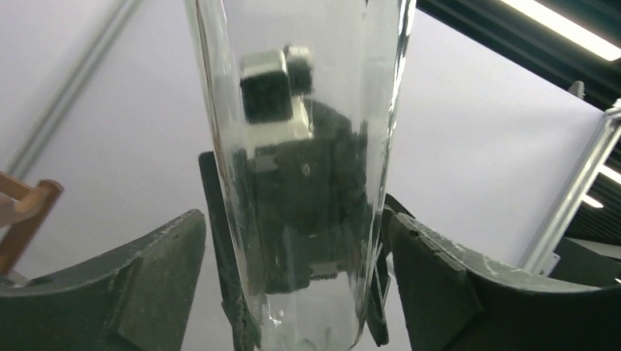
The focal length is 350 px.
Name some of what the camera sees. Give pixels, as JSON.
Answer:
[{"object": "bottle", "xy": [308, 143]}]

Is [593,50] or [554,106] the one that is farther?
[593,50]

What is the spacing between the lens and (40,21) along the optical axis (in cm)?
60.2

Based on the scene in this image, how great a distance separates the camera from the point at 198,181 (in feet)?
2.404

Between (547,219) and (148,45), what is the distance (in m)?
0.930

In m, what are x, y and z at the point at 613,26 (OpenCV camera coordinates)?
(1.710, -0.840, 1.985)

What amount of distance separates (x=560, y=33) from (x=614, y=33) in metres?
0.264

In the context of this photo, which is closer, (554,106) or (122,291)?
(122,291)

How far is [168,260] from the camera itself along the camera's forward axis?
0.355 ft

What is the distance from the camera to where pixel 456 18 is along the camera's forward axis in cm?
236.4

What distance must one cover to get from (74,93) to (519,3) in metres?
2.450

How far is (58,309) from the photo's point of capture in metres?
0.059

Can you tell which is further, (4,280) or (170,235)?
(4,280)

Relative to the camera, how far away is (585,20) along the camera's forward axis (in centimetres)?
203.1

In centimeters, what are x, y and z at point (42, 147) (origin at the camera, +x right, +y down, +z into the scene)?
(-57.6, -6.0, 72.3)

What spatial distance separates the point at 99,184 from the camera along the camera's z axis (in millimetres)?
727

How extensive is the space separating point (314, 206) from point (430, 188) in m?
0.676

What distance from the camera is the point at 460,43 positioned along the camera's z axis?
768mm
